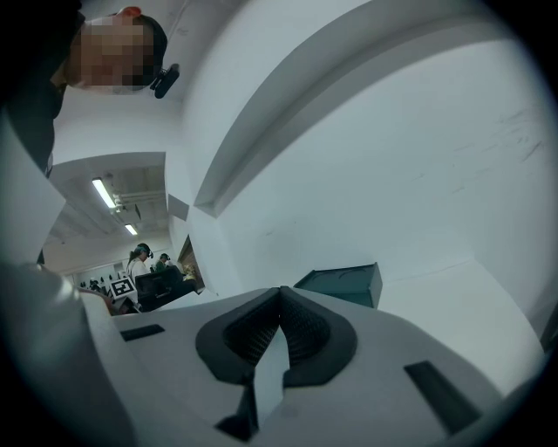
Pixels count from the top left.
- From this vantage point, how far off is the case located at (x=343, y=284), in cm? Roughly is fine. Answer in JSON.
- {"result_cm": 32}
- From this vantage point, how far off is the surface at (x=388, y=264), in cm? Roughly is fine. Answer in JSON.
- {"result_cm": 32}
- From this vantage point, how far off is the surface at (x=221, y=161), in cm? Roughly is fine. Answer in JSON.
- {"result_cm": 62}
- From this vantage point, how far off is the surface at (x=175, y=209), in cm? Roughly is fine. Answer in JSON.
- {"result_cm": 103}
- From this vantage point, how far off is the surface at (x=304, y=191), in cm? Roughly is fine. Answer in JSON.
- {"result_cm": 47}
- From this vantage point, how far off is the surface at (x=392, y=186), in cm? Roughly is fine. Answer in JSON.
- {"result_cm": 28}
